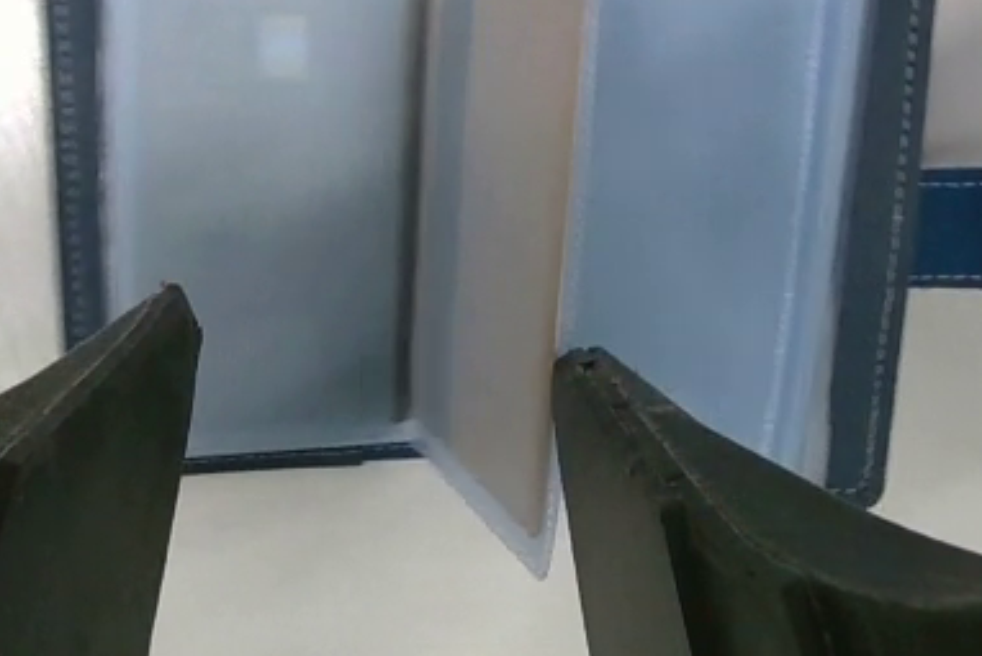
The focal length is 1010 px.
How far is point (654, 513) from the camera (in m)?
0.092
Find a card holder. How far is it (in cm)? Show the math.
Position in the image: (417, 165)
Edge pixels: (59, 247), (908, 256)
Size in pixels = √((908 − 59)² + (256 − 247)²) = 849 px
True size ≈ 15.5 cm
Depth = focal length × true size ÷ size in pixels = 1010 × 15.5 ÷ 849 = 18.4 cm
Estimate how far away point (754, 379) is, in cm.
19.1
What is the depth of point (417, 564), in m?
0.214
